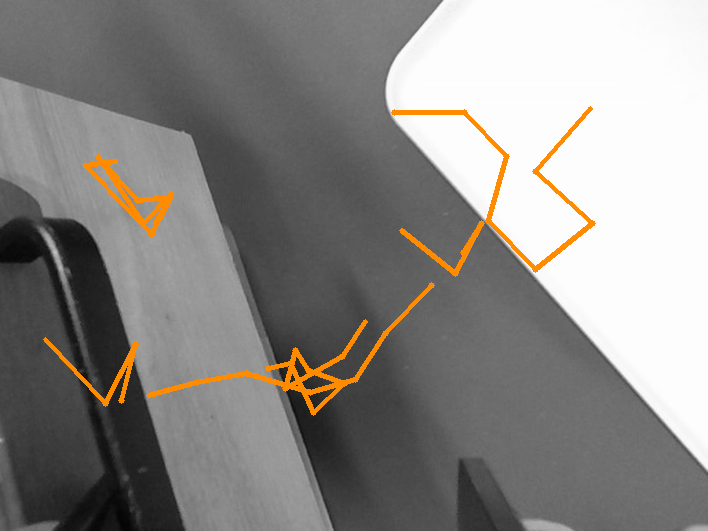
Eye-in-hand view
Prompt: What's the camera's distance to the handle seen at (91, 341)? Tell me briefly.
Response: Close to 125 mm.

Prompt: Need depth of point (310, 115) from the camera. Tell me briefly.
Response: Somewhere near 410 mm.

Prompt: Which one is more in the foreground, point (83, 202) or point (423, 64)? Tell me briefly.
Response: point (83, 202)

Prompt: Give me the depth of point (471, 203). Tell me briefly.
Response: Its depth is about 353 mm.

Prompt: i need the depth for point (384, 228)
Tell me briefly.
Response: Maybe 384 mm.

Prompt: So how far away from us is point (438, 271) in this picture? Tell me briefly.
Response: Its depth is about 366 mm.

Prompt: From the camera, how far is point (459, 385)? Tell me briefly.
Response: The camera is 361 mm from point (459, 385).

